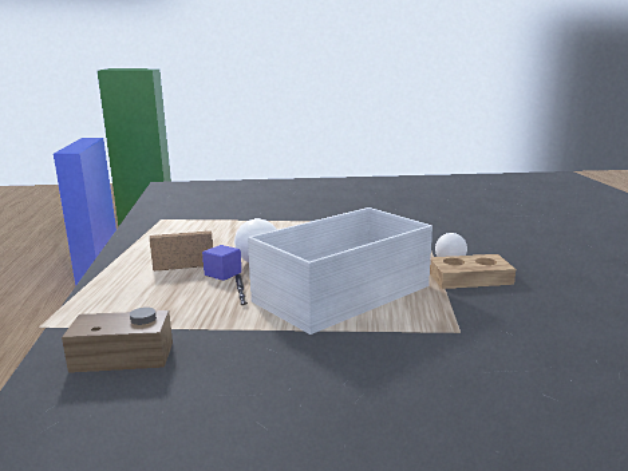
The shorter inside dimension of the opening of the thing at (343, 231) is 9.5 cm.
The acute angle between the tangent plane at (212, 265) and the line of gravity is 0°.
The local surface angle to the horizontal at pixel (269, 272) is 90°.
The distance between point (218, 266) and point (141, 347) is 19.5 cm.
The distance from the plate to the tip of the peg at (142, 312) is 0.7 cm.
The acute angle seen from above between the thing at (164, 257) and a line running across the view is 13°.
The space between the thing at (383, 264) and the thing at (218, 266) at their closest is 6.8 cm.
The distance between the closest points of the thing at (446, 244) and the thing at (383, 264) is 5.8 cm.
